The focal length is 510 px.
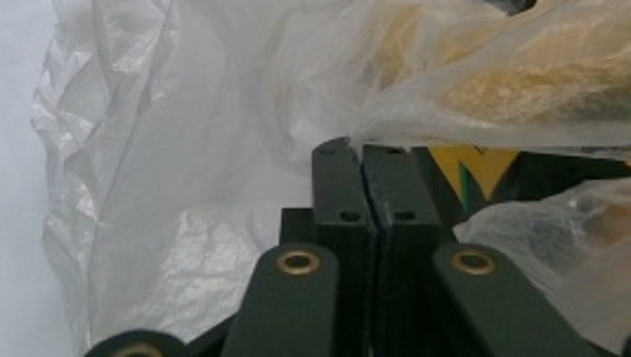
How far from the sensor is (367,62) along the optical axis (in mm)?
135

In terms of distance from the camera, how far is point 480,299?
2.59 inches

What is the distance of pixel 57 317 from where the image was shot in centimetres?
16.4

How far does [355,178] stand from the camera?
94 mm

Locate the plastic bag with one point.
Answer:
(192,105)

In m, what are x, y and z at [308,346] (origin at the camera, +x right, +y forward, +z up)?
(-0.001, 0.058, -0.019)

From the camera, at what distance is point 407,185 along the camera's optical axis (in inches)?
3.50

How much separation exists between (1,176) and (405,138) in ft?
0.54

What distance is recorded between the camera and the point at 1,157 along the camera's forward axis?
198mm

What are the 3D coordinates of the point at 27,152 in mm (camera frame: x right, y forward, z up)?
(-114, 199, 10)

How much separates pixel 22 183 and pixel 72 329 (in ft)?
0.21

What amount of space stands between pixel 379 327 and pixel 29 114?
18.8 centimetres

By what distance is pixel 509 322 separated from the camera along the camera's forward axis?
0.202ft

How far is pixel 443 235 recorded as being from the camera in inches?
3.20
